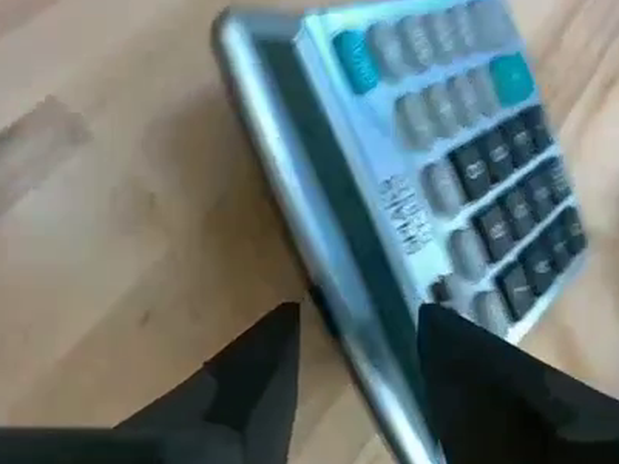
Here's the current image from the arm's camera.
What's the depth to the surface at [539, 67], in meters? 0.220
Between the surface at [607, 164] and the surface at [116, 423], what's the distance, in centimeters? 24.0
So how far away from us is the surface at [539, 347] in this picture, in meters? 0.203
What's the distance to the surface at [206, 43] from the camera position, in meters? 0.146
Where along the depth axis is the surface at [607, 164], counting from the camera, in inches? 9.4
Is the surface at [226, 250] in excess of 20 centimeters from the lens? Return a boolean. False
